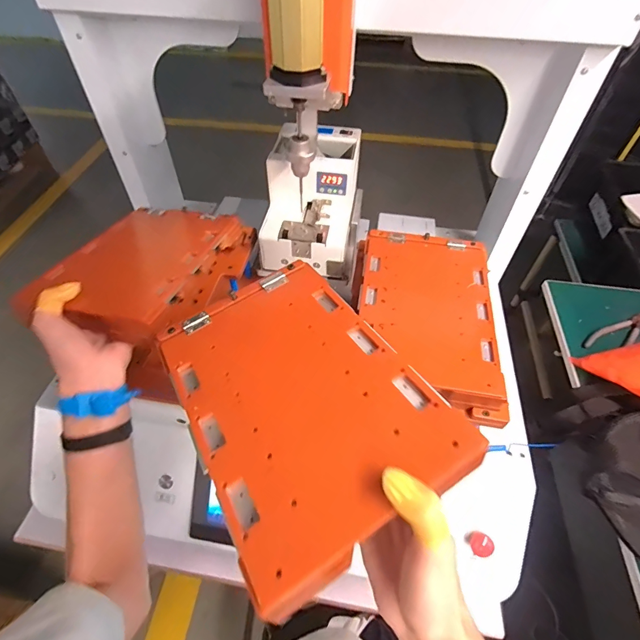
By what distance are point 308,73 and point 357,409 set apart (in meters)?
0.336

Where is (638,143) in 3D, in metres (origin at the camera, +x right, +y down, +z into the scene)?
(1.184, -0.659, 1.425)

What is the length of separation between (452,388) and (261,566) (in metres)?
0.262

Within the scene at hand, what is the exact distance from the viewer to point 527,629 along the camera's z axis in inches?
39.56

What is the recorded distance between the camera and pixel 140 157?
67.7cm

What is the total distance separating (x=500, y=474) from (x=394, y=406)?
354 mm

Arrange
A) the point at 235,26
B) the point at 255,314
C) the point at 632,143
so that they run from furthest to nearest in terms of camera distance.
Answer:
1. the point at 632,143
2. the point at 235,26
3. the point at 255,314

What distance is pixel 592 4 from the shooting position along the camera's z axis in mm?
402

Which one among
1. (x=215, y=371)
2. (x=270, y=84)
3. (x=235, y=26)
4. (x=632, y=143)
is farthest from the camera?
(x=632, y=143)

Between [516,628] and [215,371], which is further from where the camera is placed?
[516,628]

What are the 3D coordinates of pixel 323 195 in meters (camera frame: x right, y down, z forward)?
(0.006, -0.187, 0.577)

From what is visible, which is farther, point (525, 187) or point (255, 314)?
point (525, 187)

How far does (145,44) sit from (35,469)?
0.644m

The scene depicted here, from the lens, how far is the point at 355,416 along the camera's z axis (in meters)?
0.271

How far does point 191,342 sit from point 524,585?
1.226 meters

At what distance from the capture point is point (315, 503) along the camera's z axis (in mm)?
237

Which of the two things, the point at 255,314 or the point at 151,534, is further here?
the point at 151,534

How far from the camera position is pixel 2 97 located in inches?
72.47

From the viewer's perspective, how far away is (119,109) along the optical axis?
1.975ft

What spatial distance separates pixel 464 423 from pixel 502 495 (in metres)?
0.349

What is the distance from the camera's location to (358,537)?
0.221 meters

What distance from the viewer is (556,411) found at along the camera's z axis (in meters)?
0.581

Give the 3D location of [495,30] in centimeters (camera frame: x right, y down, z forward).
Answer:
(20.0, -32.8, 43.5)
